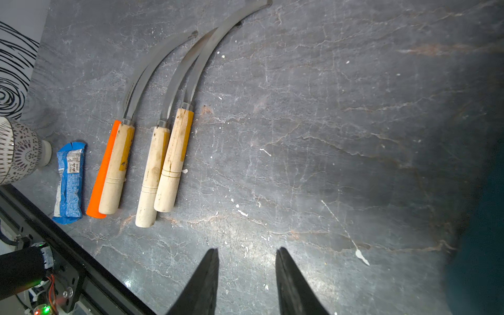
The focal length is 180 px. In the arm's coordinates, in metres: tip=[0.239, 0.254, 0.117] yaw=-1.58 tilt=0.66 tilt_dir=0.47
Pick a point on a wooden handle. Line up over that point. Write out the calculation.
Wooden handle: at (177, 146)
Where the gripper would land: (281, 217)
Error right in the image ~ -0.128 m
Error up in the image ~ 0.078 m
Image right, in the arm's axes = (cos(yaw), sin(yaw)) = (cos(-1.58), sin(-1.58)) = (-0.009, -1.000)
Image up, in the arm's axes = (-sin(yaw), cos(yaw)) = (1.000, -0.009)
Move = error right * image right + error up * image up = -0.128 * (-0.009, -1.000) + 0.078 * (1.000, -0.009) = (0.079, 0.127) m
Goal = tip + move = (0.239, 0.254) + (0.079, 0.127) = (0.318, 0.381) m
Distance to move = sqrt(0.079**2 + 0.127**2) = 0.150 m
Lined up before moving (within 0.02 m)? 0.150 >= 0.02, so no
